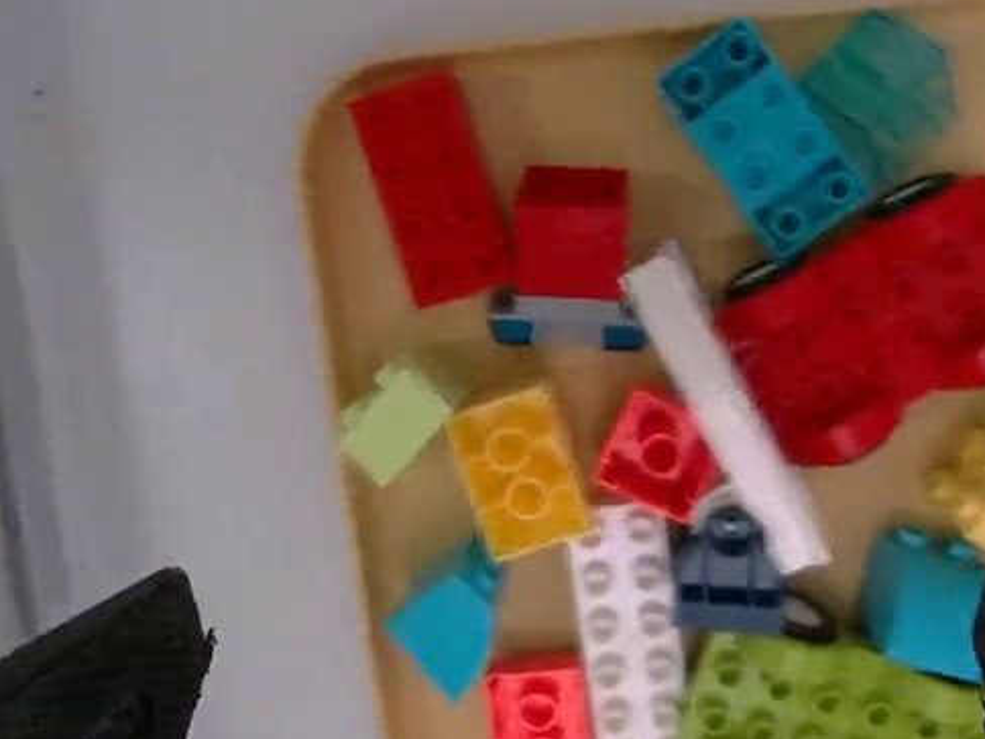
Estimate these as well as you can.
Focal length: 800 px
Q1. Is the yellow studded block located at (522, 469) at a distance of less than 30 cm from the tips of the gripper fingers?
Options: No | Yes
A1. Yes

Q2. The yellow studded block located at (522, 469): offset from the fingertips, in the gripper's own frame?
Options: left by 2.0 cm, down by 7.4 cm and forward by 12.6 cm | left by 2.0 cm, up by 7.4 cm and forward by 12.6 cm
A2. left by 2.0 cm, down by 7.4 cm and forward by 12.6 cm

